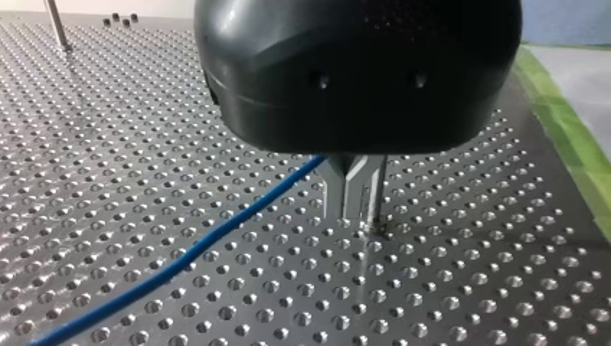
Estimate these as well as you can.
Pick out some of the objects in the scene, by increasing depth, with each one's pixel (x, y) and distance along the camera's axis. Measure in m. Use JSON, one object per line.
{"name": "blue cable", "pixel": [69, 327], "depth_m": 0.223}
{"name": "metal post", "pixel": [373, 224], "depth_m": 0.287}
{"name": "green tape", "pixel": [590, 167], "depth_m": 0.358}
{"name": "metal post", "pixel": [56, 28], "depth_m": 0.538}

